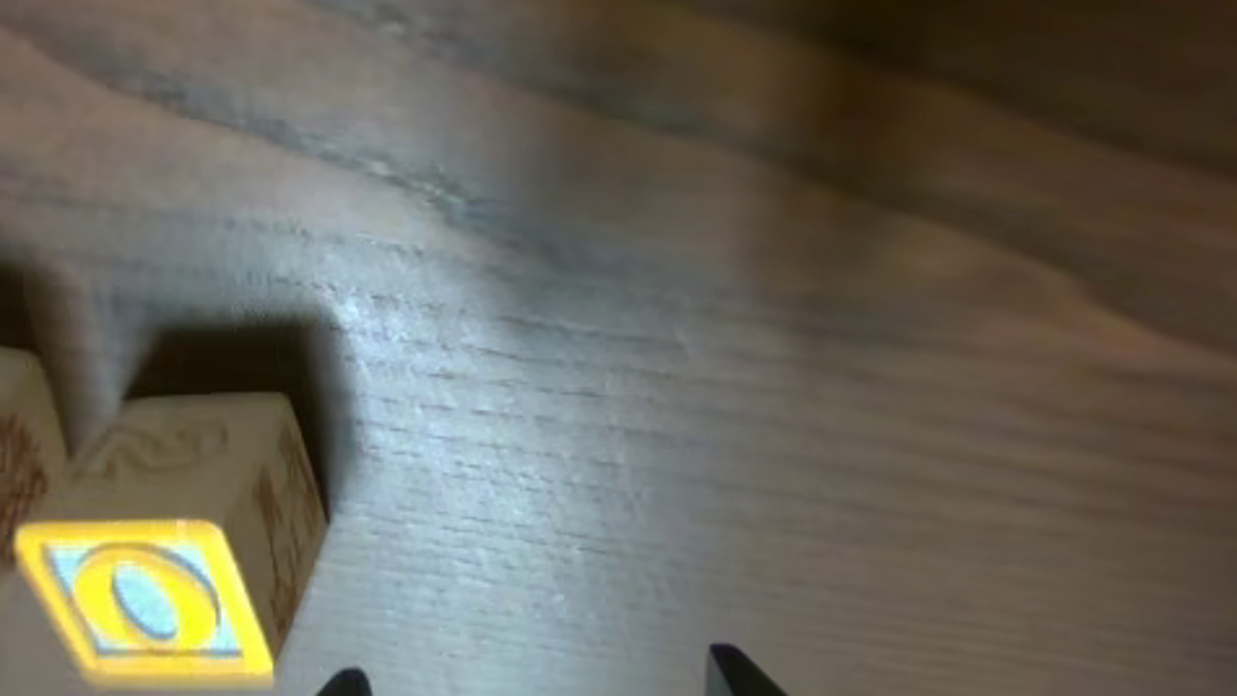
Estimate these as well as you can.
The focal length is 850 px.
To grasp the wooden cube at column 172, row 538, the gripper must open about 0.042 m.
